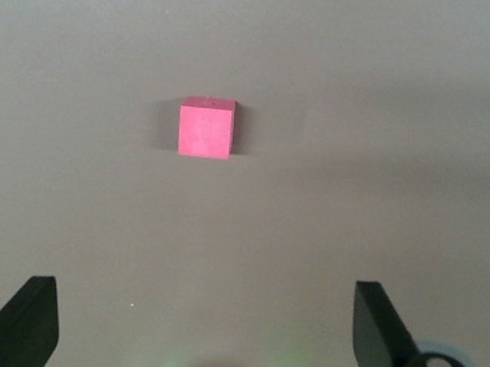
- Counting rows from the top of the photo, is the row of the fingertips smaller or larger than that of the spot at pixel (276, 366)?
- The row number is smaller for the fingertips.
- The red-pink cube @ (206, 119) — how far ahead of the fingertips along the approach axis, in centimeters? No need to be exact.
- Approx. 42cm.
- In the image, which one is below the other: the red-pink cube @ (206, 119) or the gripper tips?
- In the image, the gripper tips are below the red-pink cube @ (206, 119).
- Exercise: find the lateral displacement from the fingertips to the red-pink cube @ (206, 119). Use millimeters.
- 27mm left, approximately.
